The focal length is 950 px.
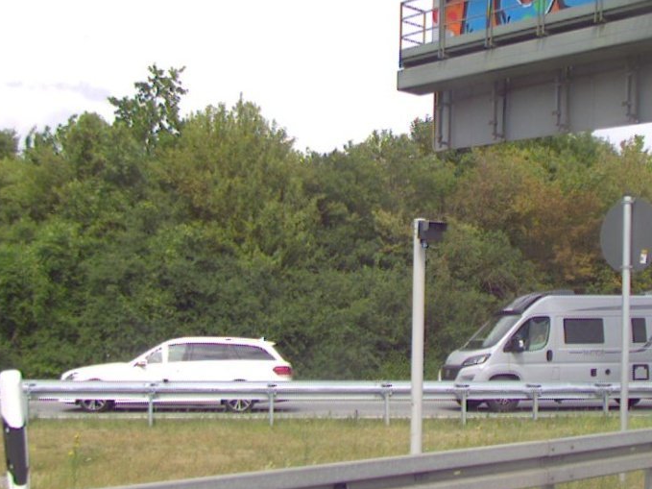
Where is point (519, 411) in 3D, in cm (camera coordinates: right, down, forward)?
(386, 321, 1881)

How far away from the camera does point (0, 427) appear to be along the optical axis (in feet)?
47.3

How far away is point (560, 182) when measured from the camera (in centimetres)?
3229

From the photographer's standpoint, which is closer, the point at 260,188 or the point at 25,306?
the point at 25,306

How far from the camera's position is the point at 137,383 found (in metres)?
15.9

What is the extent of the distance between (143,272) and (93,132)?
529cm

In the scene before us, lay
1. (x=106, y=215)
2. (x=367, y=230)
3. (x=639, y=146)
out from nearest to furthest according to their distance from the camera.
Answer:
(x=106, y=215), (x=367, y=230), (x=639, y=146)

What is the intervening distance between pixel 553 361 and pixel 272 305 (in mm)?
10037

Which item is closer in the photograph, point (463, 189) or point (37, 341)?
point (37, 341)

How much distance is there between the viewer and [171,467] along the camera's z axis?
10.9 metres

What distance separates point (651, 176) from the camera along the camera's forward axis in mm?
33213

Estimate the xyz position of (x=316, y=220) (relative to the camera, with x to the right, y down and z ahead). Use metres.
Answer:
(-0.31, -0.73, 31.19)

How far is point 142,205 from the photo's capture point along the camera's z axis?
95.2 feet

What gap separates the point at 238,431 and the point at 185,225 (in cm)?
1478

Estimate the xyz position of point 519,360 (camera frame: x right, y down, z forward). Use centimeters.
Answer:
(402, 235, 1976)

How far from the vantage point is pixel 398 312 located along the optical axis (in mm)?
28697

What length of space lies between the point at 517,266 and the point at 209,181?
422 inches

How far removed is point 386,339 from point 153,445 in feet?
52.8

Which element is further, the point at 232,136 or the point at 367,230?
the point at 367,230

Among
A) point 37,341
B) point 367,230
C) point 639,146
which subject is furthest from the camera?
point 639,146

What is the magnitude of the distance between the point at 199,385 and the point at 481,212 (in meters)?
19.8

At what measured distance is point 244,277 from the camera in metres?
27.9

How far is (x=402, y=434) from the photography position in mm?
13968
